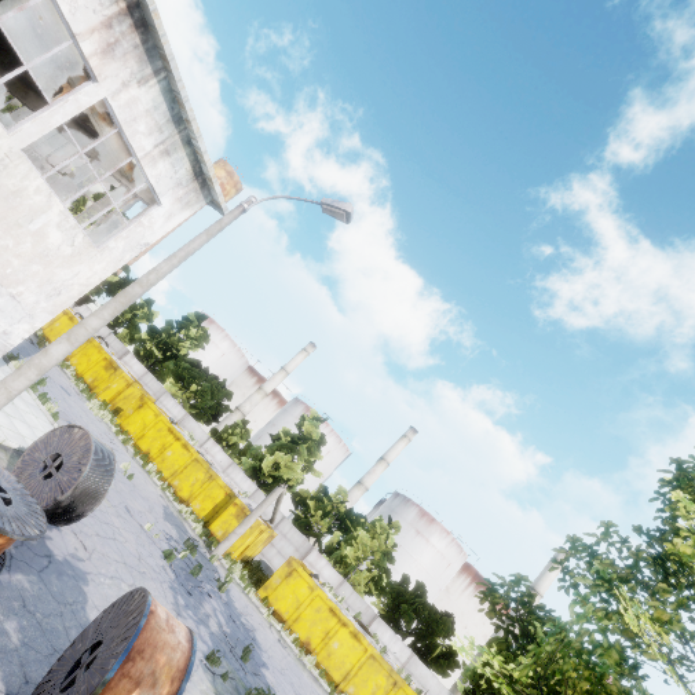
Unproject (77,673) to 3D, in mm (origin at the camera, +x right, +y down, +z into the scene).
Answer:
(-3255, 3932, 4794)

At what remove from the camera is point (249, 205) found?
11661 millimetres

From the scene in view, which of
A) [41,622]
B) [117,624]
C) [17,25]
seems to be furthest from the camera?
[17,25]

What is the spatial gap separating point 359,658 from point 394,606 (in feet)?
38.7

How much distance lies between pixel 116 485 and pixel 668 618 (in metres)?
17.0

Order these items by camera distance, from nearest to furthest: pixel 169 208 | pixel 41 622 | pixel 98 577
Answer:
pixel 41 622 < pixel 98 577 < pixel 169 208

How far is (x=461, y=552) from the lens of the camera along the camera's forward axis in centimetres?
5833

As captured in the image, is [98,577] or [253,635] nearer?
[98,577]

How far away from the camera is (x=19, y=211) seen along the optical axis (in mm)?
11412

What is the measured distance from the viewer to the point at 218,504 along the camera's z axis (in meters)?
24.1

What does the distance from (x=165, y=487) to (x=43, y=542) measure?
15056 millimetres

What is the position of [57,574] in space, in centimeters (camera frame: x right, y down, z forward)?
(-580, 453, 802)

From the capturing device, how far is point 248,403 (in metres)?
66.4

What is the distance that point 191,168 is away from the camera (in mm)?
14927

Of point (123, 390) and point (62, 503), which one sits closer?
point (62, 503)

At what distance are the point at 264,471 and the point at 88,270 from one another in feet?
72.6

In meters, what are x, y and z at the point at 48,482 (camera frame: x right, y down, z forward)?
(-6.45, 2.91, 8.77)

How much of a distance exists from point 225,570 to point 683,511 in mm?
19282

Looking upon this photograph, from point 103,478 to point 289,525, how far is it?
23115 mm

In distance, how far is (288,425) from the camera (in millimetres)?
65178

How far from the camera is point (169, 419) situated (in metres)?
29.5

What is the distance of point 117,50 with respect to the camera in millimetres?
11242

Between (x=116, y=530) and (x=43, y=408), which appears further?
(x=43, y=408)
